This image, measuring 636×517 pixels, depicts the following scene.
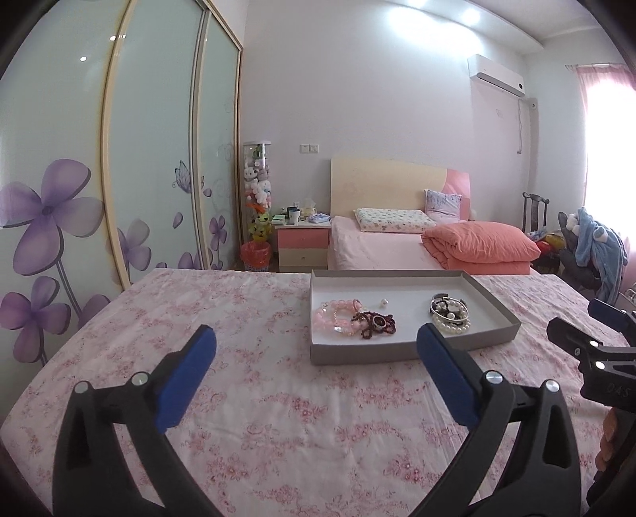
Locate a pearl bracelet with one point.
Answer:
(449, 314)

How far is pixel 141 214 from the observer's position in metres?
0.88

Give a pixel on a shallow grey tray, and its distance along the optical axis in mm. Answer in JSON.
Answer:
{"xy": [493, 302], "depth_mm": 347}

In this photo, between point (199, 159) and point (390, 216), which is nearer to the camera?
point (199, 159)

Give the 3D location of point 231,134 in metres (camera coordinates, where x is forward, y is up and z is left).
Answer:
(1.903, 1.124, 0.766)

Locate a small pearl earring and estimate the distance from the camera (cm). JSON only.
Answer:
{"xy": [383, 303], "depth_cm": 39.0}

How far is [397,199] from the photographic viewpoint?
2181 mm

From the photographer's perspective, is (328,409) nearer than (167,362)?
No

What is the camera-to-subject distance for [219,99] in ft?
4.95

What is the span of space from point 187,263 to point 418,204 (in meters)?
2.04

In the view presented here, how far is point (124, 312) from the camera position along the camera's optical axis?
33.6 centimetres

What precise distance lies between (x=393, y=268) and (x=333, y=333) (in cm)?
102.5

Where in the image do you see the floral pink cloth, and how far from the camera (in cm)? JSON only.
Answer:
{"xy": [238, 318], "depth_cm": 35.6}

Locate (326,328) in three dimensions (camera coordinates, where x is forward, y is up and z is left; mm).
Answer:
(334, -96, -14)

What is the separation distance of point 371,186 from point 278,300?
6.464ft

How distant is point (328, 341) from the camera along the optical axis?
1.032 ft

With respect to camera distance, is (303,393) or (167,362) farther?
(303,393)

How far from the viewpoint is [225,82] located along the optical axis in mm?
1544

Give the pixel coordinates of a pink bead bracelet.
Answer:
[336, 316]

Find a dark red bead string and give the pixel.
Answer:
(373, 324)

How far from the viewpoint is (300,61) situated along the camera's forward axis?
5.791ft

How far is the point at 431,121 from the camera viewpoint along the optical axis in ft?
6.43

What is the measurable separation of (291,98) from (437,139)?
1.47 meters
